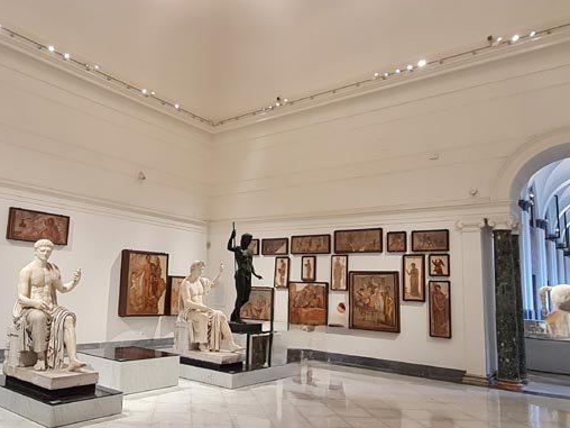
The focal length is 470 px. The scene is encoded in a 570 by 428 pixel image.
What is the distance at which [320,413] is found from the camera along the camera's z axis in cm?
692

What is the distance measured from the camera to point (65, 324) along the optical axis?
238 inches

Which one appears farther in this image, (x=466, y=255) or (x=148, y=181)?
(x=148, y=181)

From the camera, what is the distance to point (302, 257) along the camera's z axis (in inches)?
513

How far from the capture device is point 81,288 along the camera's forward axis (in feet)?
36.3

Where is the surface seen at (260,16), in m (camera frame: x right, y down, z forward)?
(-0.75, -5.35, 13.10)

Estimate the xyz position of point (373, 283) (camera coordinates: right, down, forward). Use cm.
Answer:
(203, 169, 1179)

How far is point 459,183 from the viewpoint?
11.3 m

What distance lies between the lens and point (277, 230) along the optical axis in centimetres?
1365

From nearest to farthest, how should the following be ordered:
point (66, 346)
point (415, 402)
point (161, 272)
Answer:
point (66, 346) → point (415, 402) → point (161, 272)

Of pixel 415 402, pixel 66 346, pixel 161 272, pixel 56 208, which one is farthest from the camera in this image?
pixel 161 272

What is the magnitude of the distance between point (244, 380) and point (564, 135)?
7897 millimetres

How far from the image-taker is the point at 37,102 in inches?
422

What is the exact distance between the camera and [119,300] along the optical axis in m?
12.0

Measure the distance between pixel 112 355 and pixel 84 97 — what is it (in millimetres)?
7220

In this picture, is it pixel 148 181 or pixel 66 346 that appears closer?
pixel 66 346

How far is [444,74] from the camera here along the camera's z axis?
38.7 feet

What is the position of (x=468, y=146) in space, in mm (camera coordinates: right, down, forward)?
(3978, -1482, 11312)

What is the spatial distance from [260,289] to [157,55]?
23.6ft

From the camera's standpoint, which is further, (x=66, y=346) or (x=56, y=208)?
(x=56, y=208)

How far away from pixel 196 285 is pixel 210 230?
19.1 ft

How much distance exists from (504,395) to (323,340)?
13.7 feet

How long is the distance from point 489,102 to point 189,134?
8.34m
